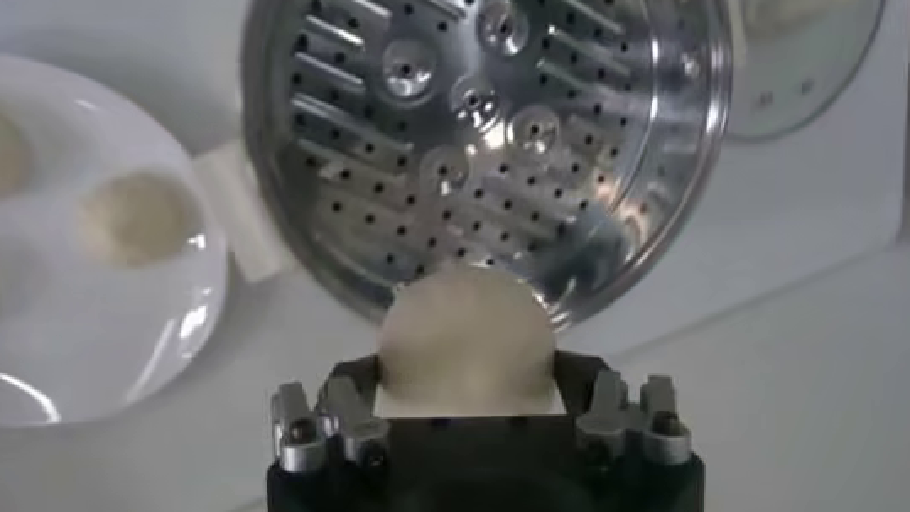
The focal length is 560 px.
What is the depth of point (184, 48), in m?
0.462
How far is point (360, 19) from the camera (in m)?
0.353
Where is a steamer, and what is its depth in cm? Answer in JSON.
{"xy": [493, 105], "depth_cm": 39.3}
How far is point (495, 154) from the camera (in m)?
0.404
